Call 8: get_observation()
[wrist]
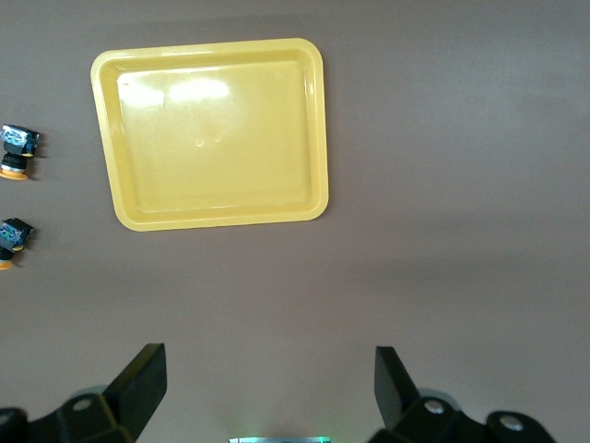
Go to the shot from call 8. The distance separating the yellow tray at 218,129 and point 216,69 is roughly 3.5 inches.
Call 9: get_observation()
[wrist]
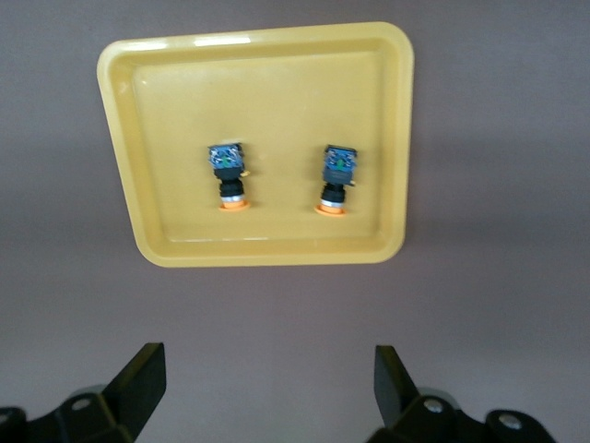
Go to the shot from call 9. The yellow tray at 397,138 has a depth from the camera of 15.5 inches.
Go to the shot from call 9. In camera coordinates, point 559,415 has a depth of 21.4 inches.
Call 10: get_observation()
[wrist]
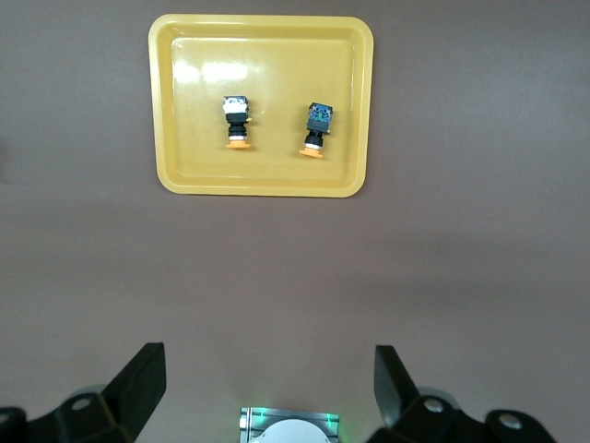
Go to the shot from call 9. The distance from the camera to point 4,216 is 18.9 inches.
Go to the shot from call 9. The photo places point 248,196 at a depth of 17.7 inches.
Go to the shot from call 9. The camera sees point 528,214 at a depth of 17.2 inches.
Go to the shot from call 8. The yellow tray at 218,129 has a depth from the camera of 21.8 inches.
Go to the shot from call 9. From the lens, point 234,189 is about 16.4 inches away.
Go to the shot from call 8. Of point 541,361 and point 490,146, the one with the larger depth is point 541,361.
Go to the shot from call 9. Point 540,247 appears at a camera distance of 17.7 inches.
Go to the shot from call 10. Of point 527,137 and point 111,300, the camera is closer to point 527,137.
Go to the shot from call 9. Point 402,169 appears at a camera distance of 15.9 inches.
